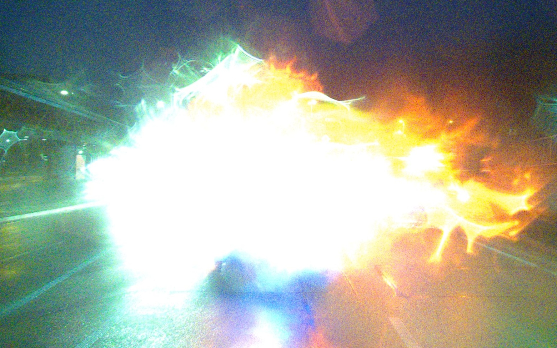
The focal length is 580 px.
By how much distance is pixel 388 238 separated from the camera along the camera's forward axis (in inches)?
477

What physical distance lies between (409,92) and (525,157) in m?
28.7

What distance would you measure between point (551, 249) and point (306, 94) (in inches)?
1682

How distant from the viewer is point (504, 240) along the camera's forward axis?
12188 millimetres

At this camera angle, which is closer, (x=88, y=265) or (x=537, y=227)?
(x=88, y=265)

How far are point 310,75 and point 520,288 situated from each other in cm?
4564

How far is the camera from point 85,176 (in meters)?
33.8

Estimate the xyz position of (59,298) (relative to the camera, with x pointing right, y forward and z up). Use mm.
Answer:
(-2569, 6868, -1389)

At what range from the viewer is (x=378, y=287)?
7.33 m

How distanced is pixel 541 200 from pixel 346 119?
33512mm

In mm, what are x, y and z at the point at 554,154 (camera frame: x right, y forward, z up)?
(9160, 18817, 616)

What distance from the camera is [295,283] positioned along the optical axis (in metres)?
7.58

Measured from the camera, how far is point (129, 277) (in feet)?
26.1

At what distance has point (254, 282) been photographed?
7621 mm

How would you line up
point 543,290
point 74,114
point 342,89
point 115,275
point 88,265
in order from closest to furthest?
point 543,290 < point 115,275 < point 88,265 < point 74,114 < point 342,89

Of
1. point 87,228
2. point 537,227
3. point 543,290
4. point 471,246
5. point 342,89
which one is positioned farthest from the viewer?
point 342,89

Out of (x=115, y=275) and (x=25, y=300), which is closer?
(x=25, y=300)

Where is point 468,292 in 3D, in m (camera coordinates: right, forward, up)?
(2.36, 7.10, -1.40)

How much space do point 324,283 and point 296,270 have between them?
40 centimetres

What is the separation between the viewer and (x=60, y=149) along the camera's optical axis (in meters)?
30.6

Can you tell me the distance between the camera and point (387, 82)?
169 ft

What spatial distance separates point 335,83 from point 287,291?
45573 mm
